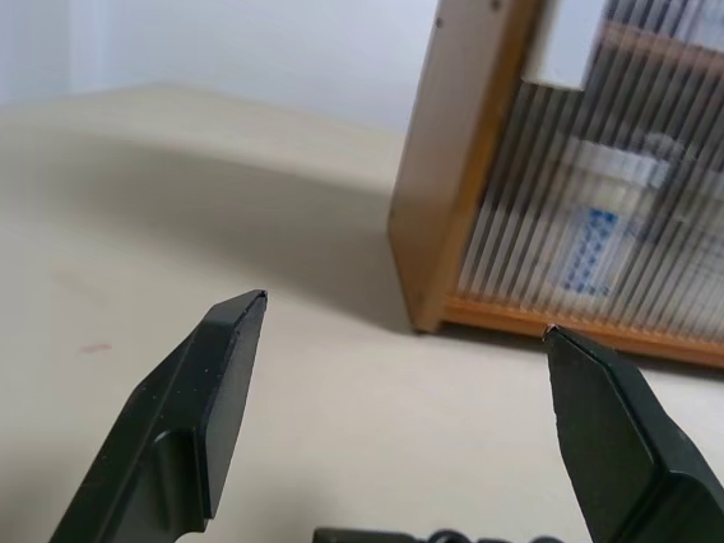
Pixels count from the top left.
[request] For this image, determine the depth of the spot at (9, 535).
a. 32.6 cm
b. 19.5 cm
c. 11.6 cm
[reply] c
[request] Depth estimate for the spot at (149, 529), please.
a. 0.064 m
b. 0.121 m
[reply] a
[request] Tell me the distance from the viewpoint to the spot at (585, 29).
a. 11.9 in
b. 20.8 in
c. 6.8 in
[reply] c
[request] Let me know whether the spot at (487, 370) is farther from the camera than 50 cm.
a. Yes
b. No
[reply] b
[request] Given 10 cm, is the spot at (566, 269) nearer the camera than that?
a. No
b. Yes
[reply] a
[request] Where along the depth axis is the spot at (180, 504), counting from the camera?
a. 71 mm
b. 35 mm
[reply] a
